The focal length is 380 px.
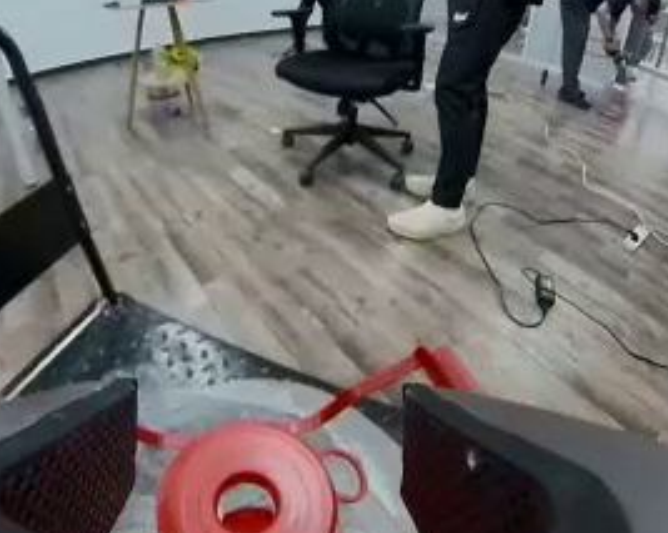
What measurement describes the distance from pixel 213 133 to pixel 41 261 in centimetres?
153.1

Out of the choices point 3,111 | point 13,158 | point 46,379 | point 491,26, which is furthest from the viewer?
point 13,158

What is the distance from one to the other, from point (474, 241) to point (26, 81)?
4.451 feet

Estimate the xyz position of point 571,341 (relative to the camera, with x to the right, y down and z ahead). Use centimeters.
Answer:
(68.3, 22.7, 104.3)

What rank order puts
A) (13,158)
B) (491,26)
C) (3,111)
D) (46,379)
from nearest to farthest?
(46,379) → (491,26) → (3,111) → (13,158)

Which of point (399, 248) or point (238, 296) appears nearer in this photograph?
point (238, 296)

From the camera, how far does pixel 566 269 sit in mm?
1270

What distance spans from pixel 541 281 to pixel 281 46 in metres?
3.683

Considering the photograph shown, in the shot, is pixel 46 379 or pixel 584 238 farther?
pixel 584 238

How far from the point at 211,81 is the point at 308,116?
3.610 ft

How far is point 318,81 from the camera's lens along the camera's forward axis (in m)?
1.301

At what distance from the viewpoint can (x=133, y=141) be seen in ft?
5.781

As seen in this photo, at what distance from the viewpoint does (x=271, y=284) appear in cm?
112.2

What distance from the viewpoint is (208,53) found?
10.909 feet

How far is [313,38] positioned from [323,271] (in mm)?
3815

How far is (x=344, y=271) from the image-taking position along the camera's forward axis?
119.0cm

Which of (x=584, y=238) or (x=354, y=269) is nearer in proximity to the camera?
(x=354, y=269)

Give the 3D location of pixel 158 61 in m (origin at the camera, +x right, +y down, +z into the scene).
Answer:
(-0.935, -1.120, 1.718)

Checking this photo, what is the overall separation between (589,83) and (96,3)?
5060mm

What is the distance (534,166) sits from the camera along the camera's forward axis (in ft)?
6.048

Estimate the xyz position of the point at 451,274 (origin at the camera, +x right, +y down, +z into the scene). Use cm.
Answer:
(37.4, 2.8, 121.8)

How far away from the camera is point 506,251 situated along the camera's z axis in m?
1.321

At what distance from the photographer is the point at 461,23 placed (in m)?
0.986
